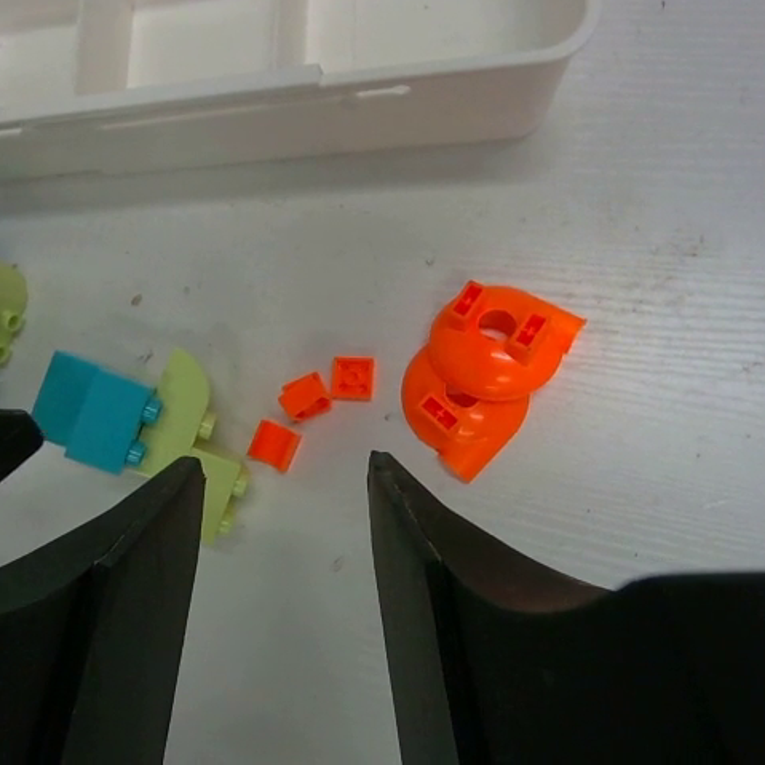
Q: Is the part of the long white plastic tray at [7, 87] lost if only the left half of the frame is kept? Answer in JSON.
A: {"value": "no"}
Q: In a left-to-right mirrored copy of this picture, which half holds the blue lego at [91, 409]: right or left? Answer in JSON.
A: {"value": "right"}
